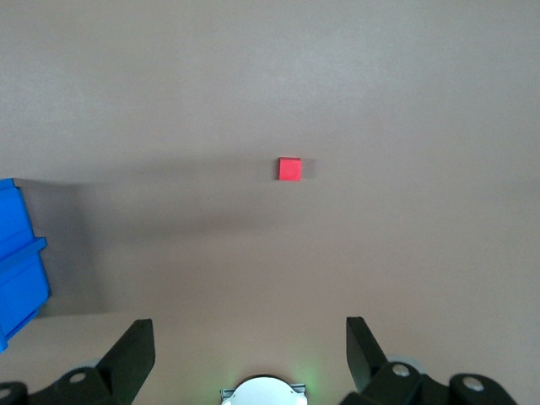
lateral correction for the red cube at pixel (289, 168): right
approach-axis distance from the fingertips to the red cube at pixel (289, 168): 15.6 inches
Wrist image vertical direction from the gripper's centerline for the red cube at pixel (289, 168): up
